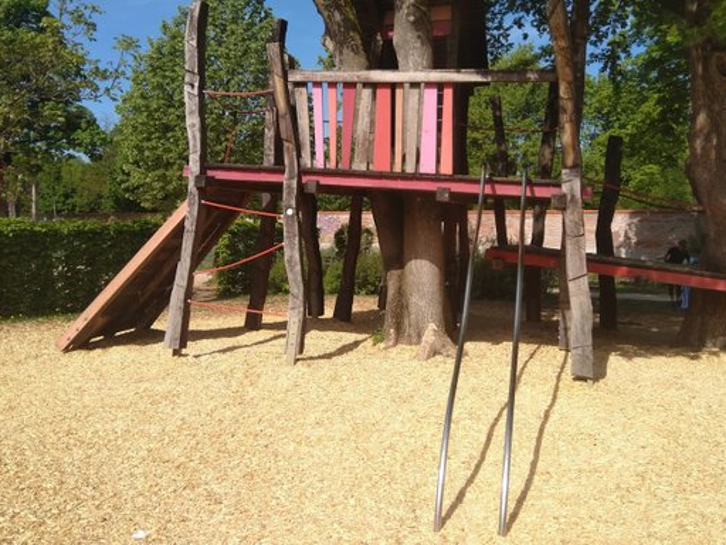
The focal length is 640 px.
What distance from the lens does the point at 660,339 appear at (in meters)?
9.98

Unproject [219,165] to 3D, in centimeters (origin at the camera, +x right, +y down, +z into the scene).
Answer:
(-176, -131, 793)

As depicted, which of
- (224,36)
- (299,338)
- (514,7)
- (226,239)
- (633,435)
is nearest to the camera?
(633,435)

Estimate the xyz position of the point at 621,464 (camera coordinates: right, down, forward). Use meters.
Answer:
(2.00, 1.48, 4.94)

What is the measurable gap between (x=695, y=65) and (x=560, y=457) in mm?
6255

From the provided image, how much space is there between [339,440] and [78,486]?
1.99m

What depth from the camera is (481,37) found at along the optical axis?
10923mm

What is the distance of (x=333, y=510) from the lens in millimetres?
4312

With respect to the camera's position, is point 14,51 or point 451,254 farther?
point 14,51

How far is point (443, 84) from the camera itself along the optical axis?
7377 mm

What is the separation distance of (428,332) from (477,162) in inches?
1063

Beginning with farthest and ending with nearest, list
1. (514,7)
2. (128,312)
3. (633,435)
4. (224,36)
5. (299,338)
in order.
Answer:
1. (224,36)
2. (514,7)
3. (128,312)
4. (299,338)
5. (633,435)

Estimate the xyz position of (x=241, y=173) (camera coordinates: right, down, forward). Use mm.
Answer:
(-1488, -1211, 7942)

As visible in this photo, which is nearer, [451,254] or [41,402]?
[41,402]

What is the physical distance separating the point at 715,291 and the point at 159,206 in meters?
22.0

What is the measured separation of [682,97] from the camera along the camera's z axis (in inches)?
490

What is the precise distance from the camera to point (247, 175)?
7913mm

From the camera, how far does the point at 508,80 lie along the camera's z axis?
24.0 ft

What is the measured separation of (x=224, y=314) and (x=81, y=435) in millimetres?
7195

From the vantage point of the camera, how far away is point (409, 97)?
7379mm

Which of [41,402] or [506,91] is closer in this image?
[41,402]

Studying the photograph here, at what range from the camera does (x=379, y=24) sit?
983cm

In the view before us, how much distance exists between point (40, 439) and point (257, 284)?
4609 mm
